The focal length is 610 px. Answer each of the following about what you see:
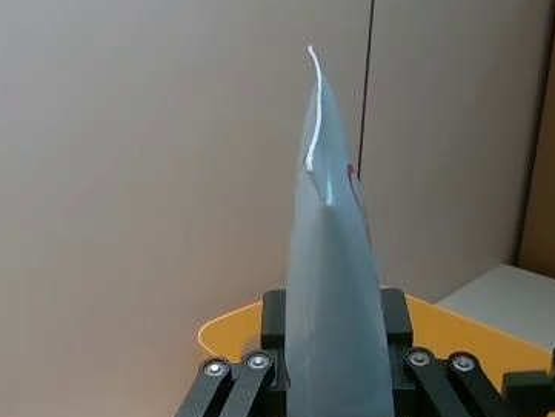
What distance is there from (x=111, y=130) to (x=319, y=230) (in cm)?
30.8

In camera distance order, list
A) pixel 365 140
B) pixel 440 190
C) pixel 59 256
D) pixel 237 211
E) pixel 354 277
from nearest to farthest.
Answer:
pixel 354 277 < pixel 59 256 < pixel 237 211 < pixel 365 140 < pixel 440 190

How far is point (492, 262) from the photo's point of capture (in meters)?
0.93

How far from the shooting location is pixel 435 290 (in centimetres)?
81.4

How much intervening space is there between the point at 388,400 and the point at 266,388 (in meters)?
0.03

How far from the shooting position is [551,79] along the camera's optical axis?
884 mm

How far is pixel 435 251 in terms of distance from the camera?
787 millimetres

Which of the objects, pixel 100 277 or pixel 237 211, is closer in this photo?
pixel 100 277

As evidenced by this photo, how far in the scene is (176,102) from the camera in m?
0.44

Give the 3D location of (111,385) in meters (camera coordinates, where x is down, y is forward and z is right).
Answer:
(0.130, 0.456, -0.122)

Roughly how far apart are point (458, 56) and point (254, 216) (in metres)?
0.35

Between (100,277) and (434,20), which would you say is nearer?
(100,277)

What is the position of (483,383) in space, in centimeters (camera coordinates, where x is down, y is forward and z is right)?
(4.5, 15.2, 5.3)

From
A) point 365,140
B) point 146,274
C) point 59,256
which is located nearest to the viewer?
point 59,256

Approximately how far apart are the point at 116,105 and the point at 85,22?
0.06m

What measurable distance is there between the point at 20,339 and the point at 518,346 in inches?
14.86

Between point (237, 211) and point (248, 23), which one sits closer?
point (248, 23)

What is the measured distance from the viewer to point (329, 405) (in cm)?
14.3

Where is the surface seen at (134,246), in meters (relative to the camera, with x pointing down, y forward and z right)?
(0.027, 0.442, -0.102)

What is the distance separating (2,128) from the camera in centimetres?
35.4

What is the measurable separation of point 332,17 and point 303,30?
39mm

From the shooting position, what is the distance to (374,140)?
629mm

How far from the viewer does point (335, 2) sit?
0.53 metres
